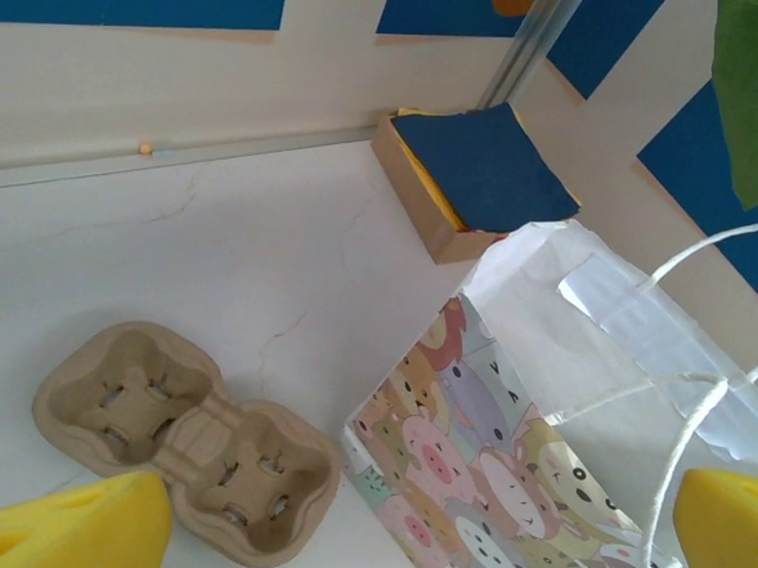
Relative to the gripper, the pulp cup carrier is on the left.
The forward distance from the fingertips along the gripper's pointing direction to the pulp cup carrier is 20.9 centimetres.
